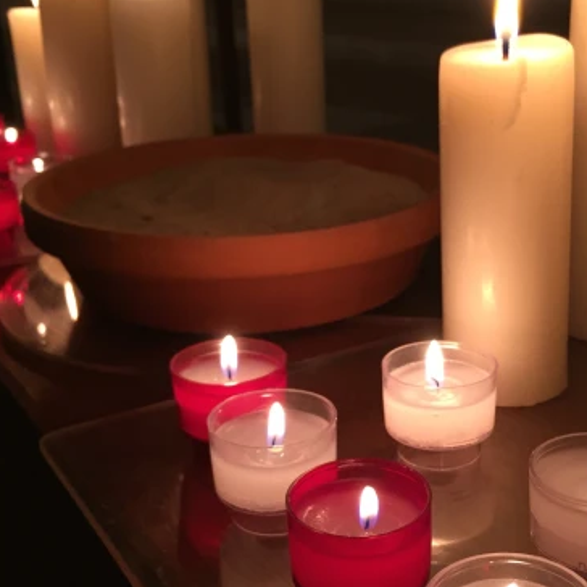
How far should the jaws open to grab the white tealight candle located at (439, 395) in m? No need to be exact. Answer in JSON.
=> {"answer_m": 0.05}
The terracotta bowl located at (236, 258) or the red tealight candle located at (360, 534): which one is nearer the camera? Answer in JSON.
=> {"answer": "red tealight candle"}
What's the range from the camera to the white tealight candle located at (439, 395) in m? No need to be exact. Answer in JSON.
=> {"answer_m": 0.74}
